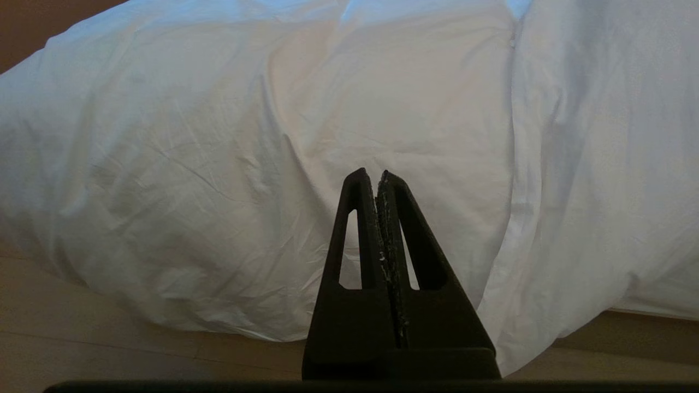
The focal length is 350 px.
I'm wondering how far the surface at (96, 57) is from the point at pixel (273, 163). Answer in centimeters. 32.6 cm
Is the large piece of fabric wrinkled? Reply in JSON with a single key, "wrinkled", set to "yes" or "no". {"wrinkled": "yes"}
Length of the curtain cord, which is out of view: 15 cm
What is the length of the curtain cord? 15 cm
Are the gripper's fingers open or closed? The gripper is closed, or very nearly so.
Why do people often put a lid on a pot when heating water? A lid keeps the heat in, so the water boils sooner.
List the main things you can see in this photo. White bedding, black gripper, wooden floor
